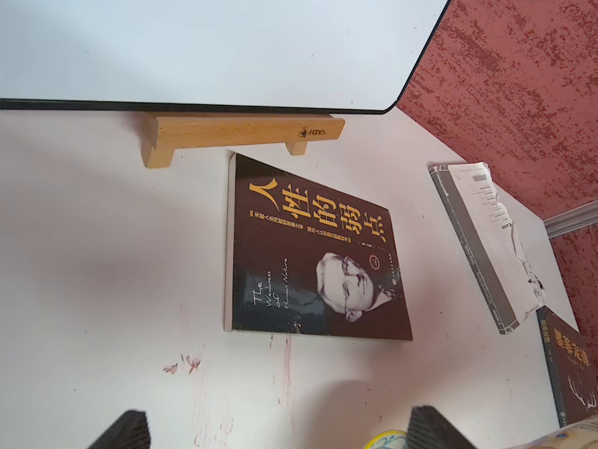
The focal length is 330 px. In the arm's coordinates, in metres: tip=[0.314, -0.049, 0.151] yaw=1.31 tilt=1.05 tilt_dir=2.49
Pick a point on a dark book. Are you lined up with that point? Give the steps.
Dark book: at (312, 278)
Where the gripper would land if it went straight down: (152, 417)
Offset right in the image ≈ 0.119 m
Offset up in the image ≈ 0.103 m
Image right, in the arm's axes = (cos(yaw), sin(yaw)) = (cos(1.31), sin(1.31)) = (0.258, 0.966)
Image up, in the arm's axes = (-sin(yaw), cos(yaw)) = (-0.966, 0.258)
Move = offset right × image right + offset up × image up = 0.119 × (0.258, 0.966) + 0.103 × (-0.966, 0.258) = (-0.069, 0.142) m
Goal = tip + move = (0.314, -0.049) + (-0.069, 0.142) = (0.245, 0.093) m
Length of the move = √((-0.069)² + 0.142²) = 0.158 m
Lined up (within 0.02 m)? 0.158 ≥ 0.02, so no
